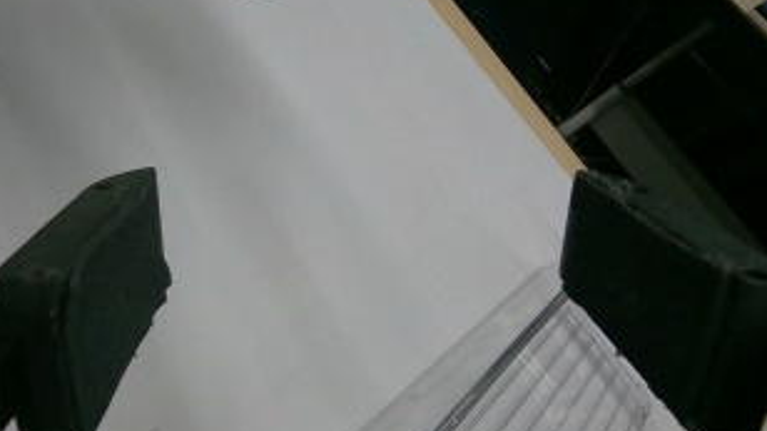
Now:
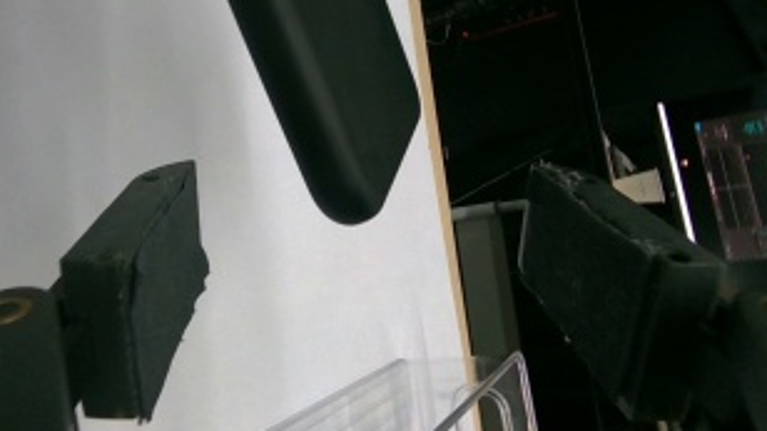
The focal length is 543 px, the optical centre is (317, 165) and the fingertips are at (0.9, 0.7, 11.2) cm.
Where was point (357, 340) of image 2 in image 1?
[479, 270]
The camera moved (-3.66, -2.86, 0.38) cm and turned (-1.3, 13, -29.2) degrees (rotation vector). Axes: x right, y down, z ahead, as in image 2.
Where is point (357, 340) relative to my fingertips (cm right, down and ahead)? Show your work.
Same point in image 1: (479, 270)
Lens distortion: small
Corrected for the turn = (479, 270) rotated by (1.3, -13, 29.2) degrees = (290, 288)
Parallax in x = 290 - 357 = -67 px
Pixels from centre = 290 - 317 = -27 px
Depth = (focal length * move right - pixels from centre * move ahead) / parallax = (543 * (-3.66) - (-27) * 0.38) / (-67) = (-1987.38 - (-10.26)) / (-67) = -1977.12 / (-67) = 29.5 cm
Right of the camera = (x - centre x) * depth / focal length = (357 - 317) * 29.5 / 543 = 2.2 cm
Down from the camera = (y - centre y) * depth / focal length = (340 - 165) * 29.5 / 543 = 9.5 cm
From the fingertips = (right, down, depth) - fingertips = (2.2, 9.5, 29.5) - (0.9, 0.7, 11.2) = (1.3, 8.8, 18.3) cm
Between the fingers? no
